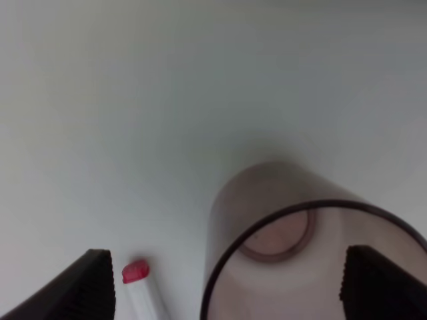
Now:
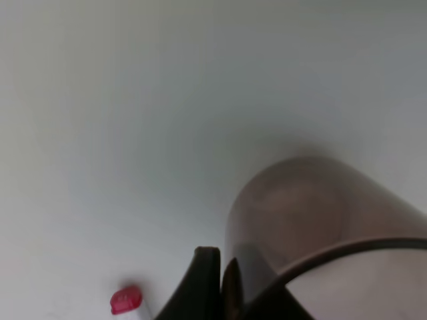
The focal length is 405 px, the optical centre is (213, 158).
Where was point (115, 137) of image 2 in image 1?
[127, 129]
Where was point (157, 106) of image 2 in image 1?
[163, 102]
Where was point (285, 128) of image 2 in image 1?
[272, 121]
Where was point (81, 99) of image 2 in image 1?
[98, 96]
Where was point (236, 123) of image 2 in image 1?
[230, 116]
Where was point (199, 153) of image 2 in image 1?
[199, 142]
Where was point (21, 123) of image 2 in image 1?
[47, 117]
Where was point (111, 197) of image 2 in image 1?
[123, 180]
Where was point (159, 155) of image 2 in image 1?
[165, 144]
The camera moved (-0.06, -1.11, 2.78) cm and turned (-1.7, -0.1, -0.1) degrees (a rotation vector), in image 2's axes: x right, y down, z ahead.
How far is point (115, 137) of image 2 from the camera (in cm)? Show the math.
Same point in image 1: (127, 129)
Lens distortion: small
With the camera's turn undone = (127, 129) rotated by (1.7, 0.1, 0.1) degrees = (128, 117)
Shift in y = 117 - 137 = -20 px
Pixels from centre = 117 - 158 = -41 px
Depth = (focal length * move down - pixels from centre * move ahead) / shift = (405 * (-1.11) - (-41) * 2.78) / (-20) = (-449.55 - (-113.98)) / (-20) = -335.57 / (-20) = 16.8 cm
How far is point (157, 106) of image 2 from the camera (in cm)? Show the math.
Same point in image 1: (163, 102)
Lens distortion: small
With the camera's turn undone = (163, 102) rotated by (1.7, 0.1, 0.1) degrees = (164, 90)
Shift in y = 90 - 106 = -16 px
Pixels from centre = 90 - 158 = -68 px
Depth = (focal length * move down - pixels from centre * move ahead) / shift = (405 * (-1.11) - (-68) * 2.78) / (-16) = (-449.55 - (-189.04)) / (-16) = -260.51 / (-16) = 16.3 cm
